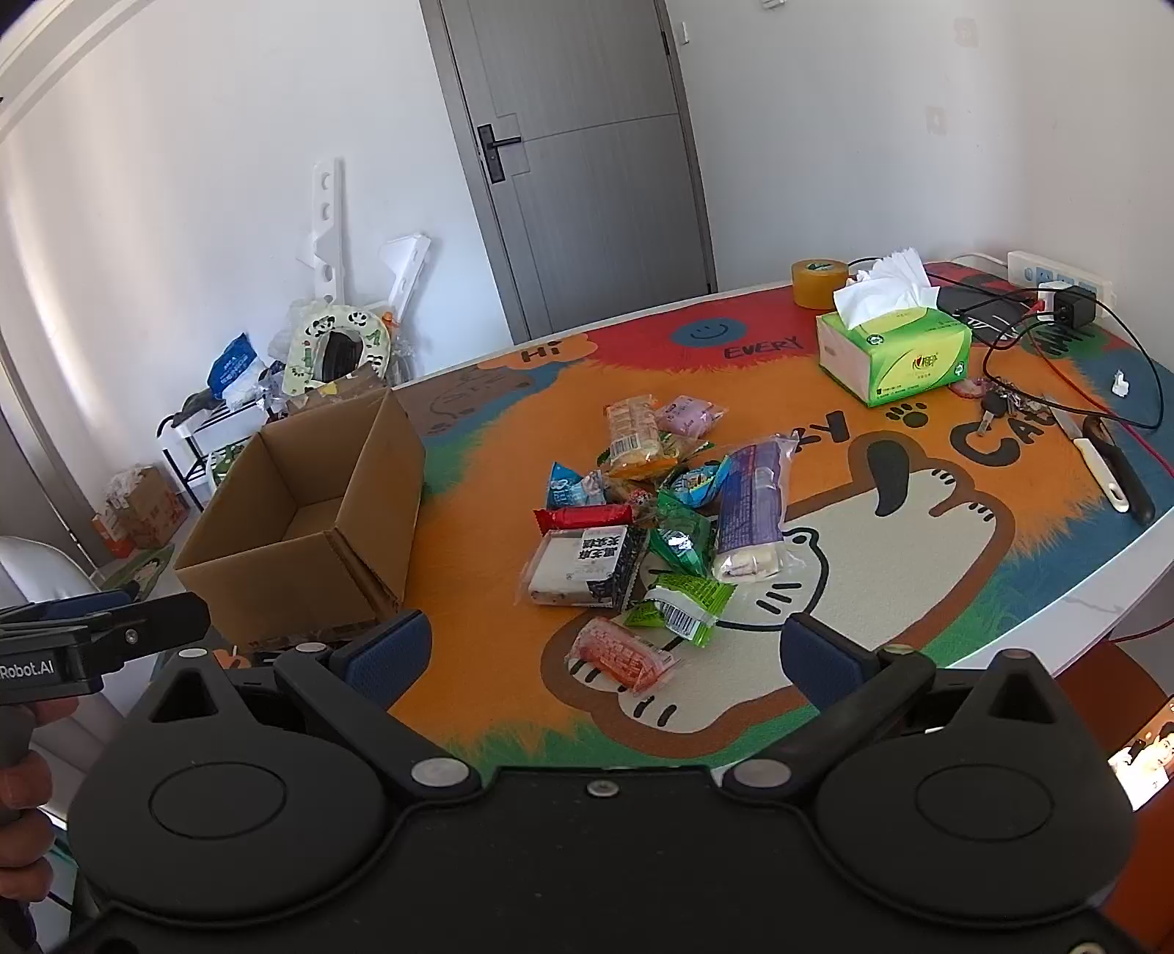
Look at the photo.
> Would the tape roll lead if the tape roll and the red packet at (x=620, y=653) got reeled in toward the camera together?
no
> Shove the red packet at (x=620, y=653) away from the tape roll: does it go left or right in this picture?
left
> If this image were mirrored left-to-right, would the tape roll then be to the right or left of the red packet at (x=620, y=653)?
left
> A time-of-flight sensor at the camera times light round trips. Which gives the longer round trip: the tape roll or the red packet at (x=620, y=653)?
the tape roll
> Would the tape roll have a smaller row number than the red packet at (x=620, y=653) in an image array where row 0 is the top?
yes
